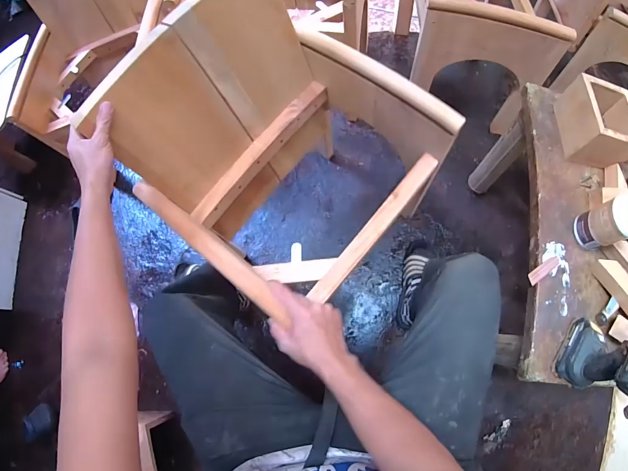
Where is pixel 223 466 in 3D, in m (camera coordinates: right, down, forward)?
(-0.140, 0.356, 0.481)

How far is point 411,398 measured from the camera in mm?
489

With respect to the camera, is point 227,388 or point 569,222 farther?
point 569,222

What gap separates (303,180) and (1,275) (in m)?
1.461

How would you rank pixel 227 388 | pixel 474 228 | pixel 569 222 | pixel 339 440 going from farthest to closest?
pixel 474 228, pixel 569 222, pixel 227 388, pixel 339 440

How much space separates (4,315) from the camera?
4.074ft

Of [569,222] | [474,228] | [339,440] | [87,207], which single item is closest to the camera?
[87,207]

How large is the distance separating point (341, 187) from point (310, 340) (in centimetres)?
77.5

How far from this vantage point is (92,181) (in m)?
0.425

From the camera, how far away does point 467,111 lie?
4.217 ft

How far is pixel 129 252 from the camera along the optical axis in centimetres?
122.1

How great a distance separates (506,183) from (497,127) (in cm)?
20.9

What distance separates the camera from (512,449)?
0.949 metres

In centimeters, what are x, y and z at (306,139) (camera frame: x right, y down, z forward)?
(-1.8, -24.3, 91.3)

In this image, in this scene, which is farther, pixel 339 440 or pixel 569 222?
pixel 569 222

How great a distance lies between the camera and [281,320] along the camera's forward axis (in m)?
0.520

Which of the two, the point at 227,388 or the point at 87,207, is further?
the point at 227,388

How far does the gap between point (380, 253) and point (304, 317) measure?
68.2 centimetres

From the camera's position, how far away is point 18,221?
135.1cm

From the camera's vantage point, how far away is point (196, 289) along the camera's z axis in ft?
2.575

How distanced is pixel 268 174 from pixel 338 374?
53.7 cm

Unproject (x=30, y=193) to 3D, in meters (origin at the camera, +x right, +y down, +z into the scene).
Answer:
(-1.332, -0.258, 1.372)

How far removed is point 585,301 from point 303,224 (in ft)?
2.752
